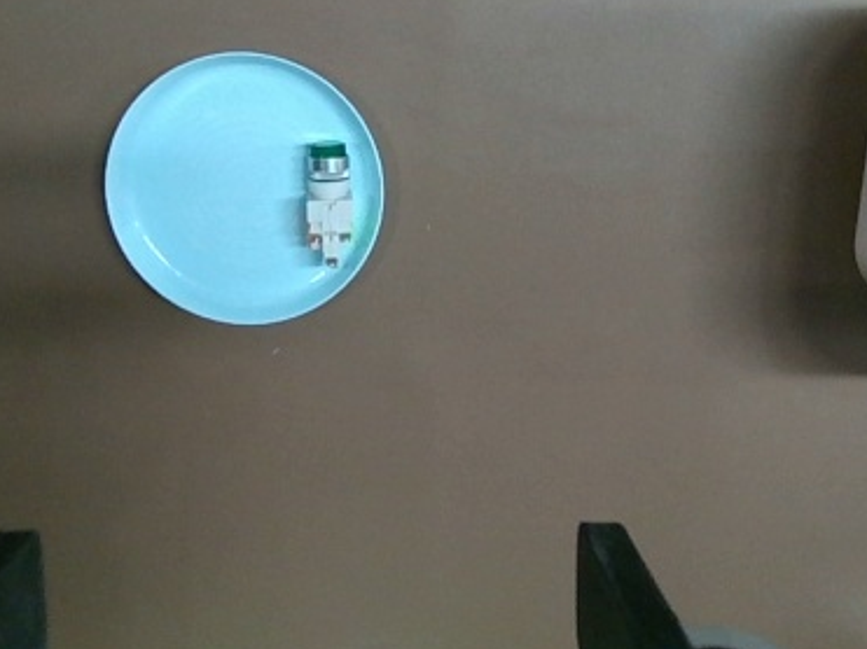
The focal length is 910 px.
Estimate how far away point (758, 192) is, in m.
0.614
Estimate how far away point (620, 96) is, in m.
0.601
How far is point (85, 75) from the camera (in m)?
0.599
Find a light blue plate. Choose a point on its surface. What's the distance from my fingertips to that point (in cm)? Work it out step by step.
Where the fingertips would meet: at (316, 547), depth ≈ 16.4 cm
Light blue plate: at (206, 166), depth ≈ 60.9 cm
Forward = object depth - fingertip depth = 60.9 - 16.4 = 44.5 cm
Right of the fingertips ≈ -10.1 cm
Down from the fingertips ≈ -8.8 cm
Straight-line distance = sqrt(forward^2 + right^2 + down^2) = sqrt(44.5^2 + (-10.1)^2 + (-8.8)^2) = 46.5 cm
